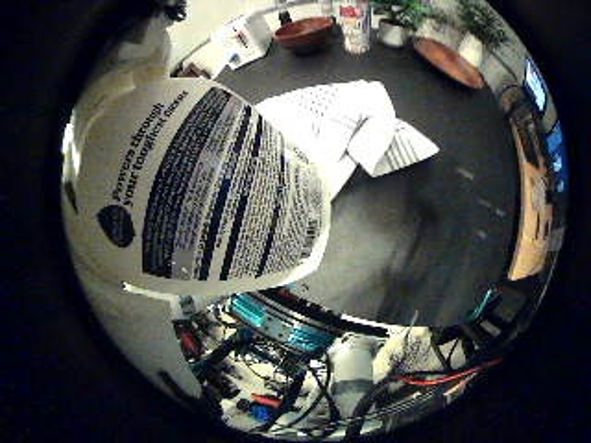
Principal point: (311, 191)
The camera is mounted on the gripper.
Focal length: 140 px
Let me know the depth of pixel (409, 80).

0.241 m.

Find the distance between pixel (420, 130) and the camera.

0.218 m.

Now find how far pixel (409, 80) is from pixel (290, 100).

0.301 m.

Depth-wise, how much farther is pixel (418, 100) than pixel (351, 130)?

0.032 m.

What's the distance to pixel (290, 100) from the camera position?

0.213 m.

